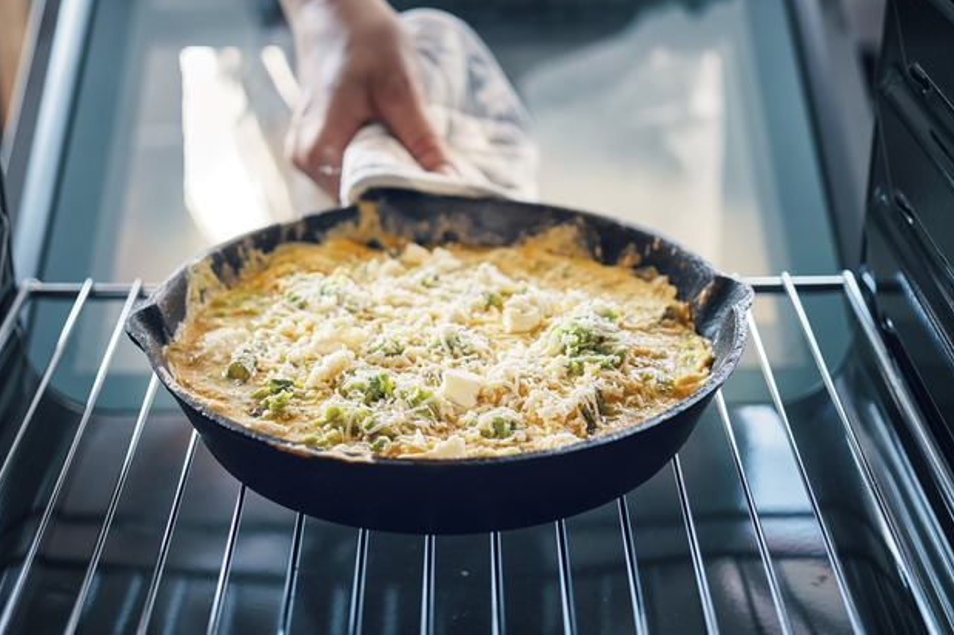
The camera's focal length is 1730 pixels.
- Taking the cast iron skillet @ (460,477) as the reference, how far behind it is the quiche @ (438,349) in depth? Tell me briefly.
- 0.134 metres.
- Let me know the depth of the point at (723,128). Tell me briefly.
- Maybe 1.064 metres.
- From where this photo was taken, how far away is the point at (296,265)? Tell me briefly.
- Looks like 0.888 metres.
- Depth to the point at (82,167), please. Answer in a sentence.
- The camera is 1.030 metres from the point at (82,167).
